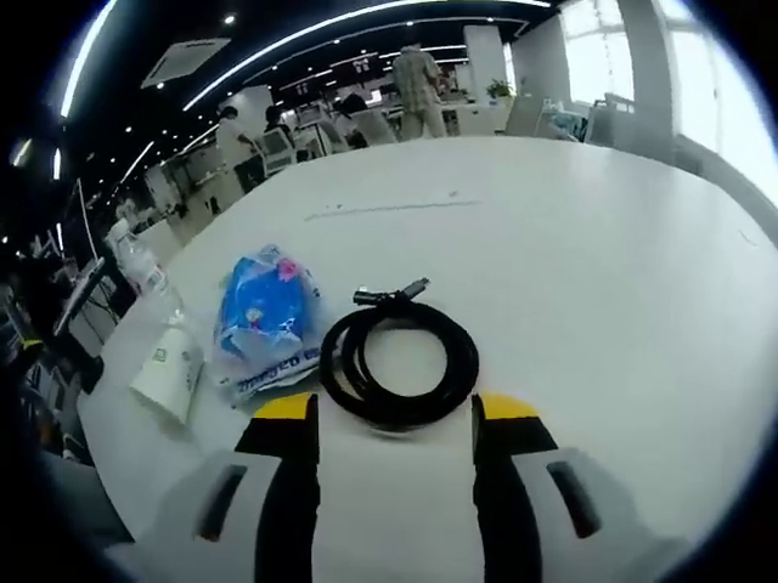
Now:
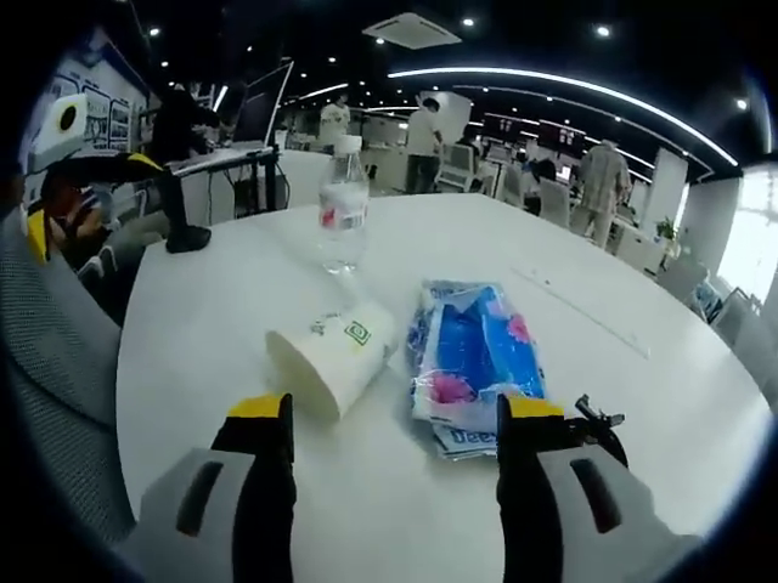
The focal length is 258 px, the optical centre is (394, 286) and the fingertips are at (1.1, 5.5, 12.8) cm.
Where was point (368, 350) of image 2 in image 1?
[172, 362]
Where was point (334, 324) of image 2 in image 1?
[148, 358]
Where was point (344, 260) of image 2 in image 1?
[174, 307]
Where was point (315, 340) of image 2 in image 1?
[140, 375]
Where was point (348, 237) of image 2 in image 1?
[161, 291]
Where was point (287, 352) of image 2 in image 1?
[139, 394]
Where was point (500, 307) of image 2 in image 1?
[263, 265]
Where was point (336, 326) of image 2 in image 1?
[148, 358]
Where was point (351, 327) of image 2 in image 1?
[156, 353]
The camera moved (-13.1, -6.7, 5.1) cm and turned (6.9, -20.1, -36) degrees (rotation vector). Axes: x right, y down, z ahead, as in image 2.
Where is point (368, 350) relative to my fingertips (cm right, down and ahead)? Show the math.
Match in image 1: (172, 362)
Lens distortion: too large to triangulate
Depth ~ 16.8 cm
Right of the camera = (x - centre x) * depth / focal length = (368 - 394) * 16.8 / 258 = -1.7 cm
Down from the camera = (y - centre y) * depth / focal length = (350 - 286) * 16.8 / 258 = 4.2 cm
From the fingertips = (right, down, depth) - fingertips = (-1.7, 4.2, 16.8) - (1.1, 5.5, 12.8) = (-2.8, -1.3, 4.0) cm
Between the fingers? no
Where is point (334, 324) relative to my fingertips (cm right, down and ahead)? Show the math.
Match in image 1: (148, 358)
Lens distortion: too large to triangulate
Depth ~ 16.9 cm
Right of the camera = (x - centre x) * depth / focal length = (334 - 394) * 16.9 / 258 = -3.9 cm
Down from the camera = (y - centre y) * depth / focal length = (324 - 286) * 16.9 / 258 = 2.5 cm
From the fingertips = (right, down, depth) - fingertips = (-3.9, 2.5, 16.9) - (1.1, 5.5, 12.8) = (-5.0, -3.0, 4.1) cm
Between the fingers? no
